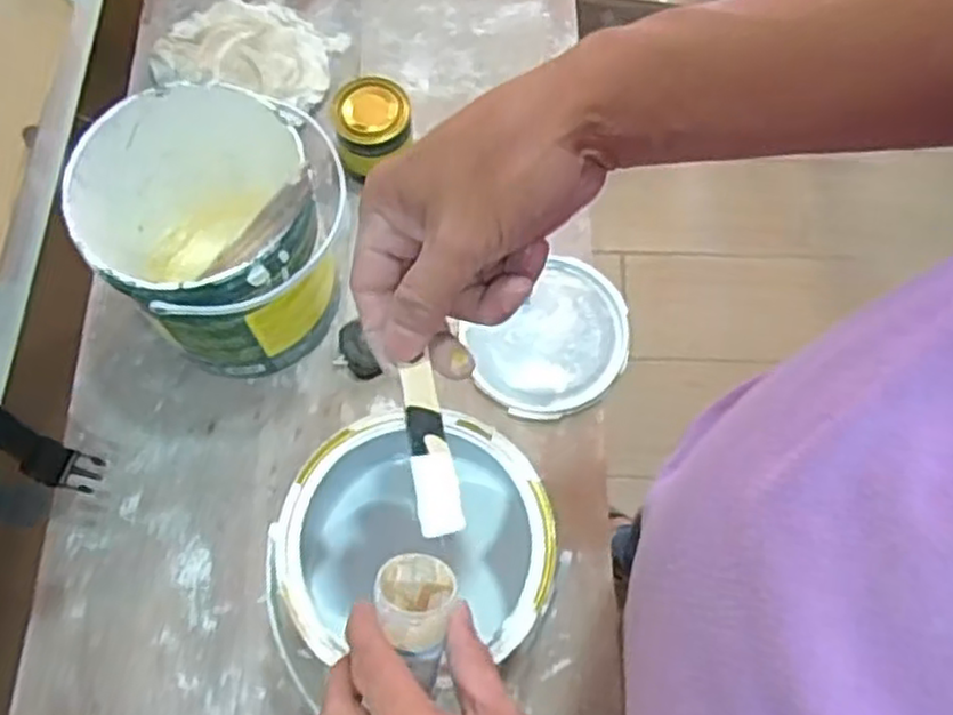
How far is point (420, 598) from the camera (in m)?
0.40
